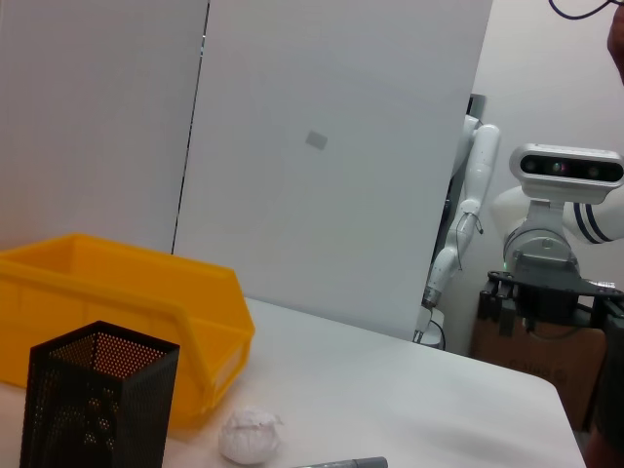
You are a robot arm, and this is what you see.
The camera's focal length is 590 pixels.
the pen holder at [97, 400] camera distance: 37.4 centimetres
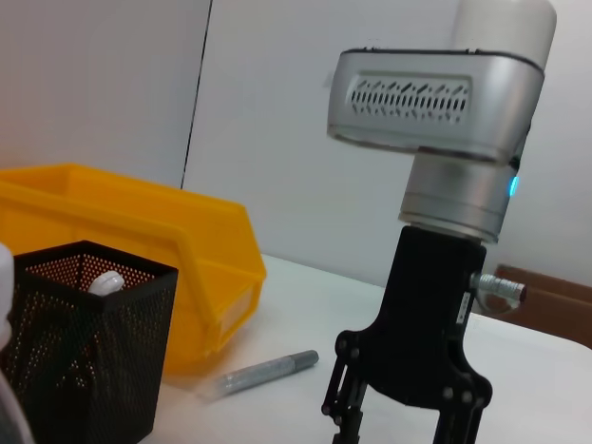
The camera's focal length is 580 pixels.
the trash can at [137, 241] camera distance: 42.0 centimetres
